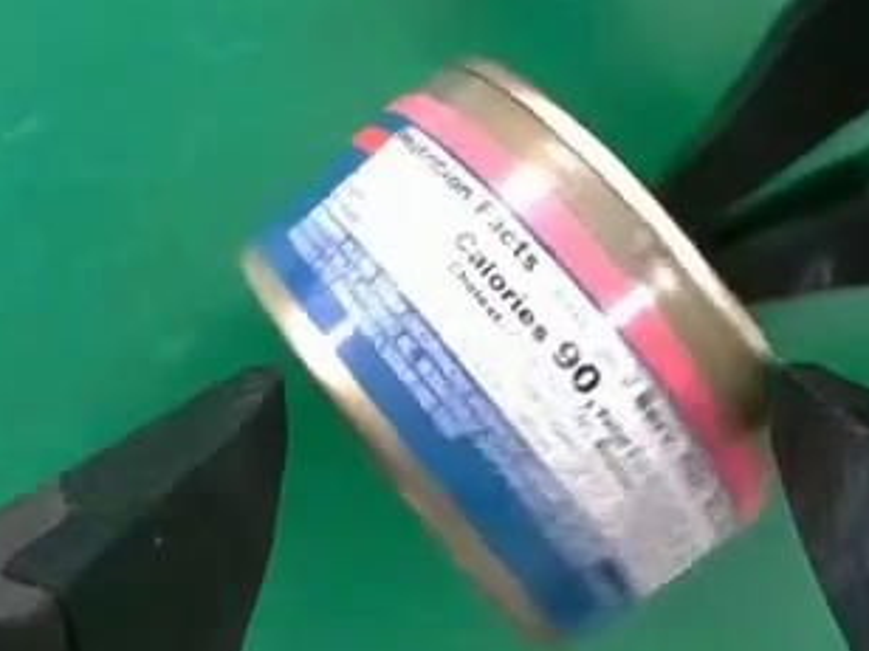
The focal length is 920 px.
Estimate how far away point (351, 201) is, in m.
0.113
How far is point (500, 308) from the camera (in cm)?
10.4
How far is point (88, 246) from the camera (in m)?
0.171
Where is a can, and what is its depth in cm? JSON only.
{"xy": [512, 390], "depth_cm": 10.3}
